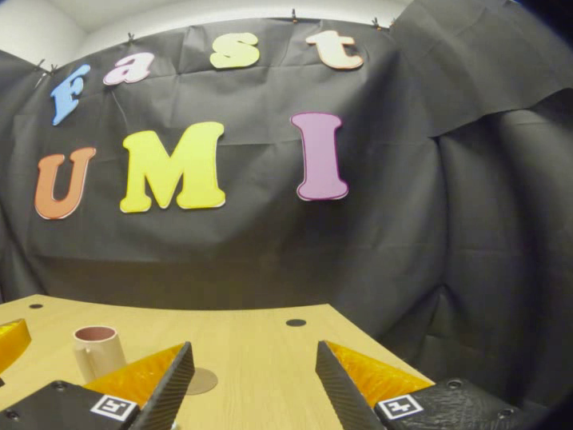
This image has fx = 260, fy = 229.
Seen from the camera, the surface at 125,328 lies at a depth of 50.6 centimetres.
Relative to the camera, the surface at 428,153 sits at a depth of 78.8 centimetres.
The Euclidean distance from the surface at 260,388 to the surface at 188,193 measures 64.6 centimetres.
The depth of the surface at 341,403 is 8.8 centimetres.
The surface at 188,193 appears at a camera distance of 75.6 centimetres.
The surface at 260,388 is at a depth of 32.2 centimetres.
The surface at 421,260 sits 76.5 centimetres from the camera.
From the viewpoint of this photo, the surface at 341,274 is 78.8 centimetres away.
